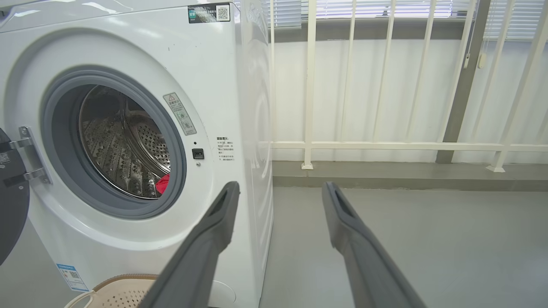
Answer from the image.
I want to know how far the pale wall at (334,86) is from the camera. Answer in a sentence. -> Its depth is about 110.5 centimeters.
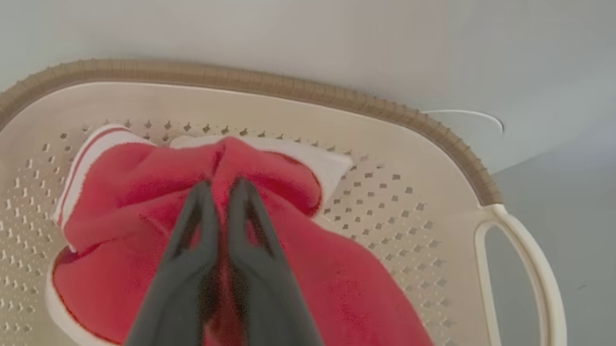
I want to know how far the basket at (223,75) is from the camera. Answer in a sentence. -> Its depth is about 22.9 centimeters.
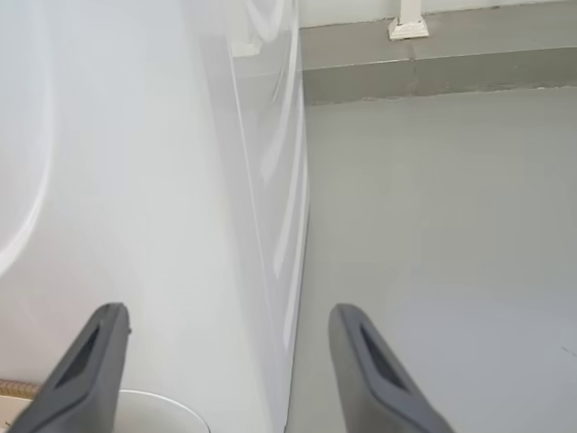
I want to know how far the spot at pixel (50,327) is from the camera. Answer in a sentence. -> Its depth is about 31.9 centimeters.
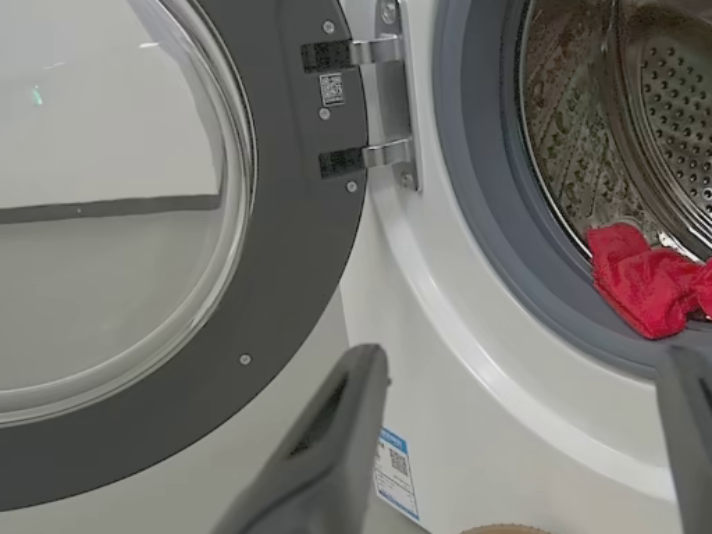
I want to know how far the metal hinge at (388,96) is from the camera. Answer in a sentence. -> Its depth is about 49.3 centimeters.
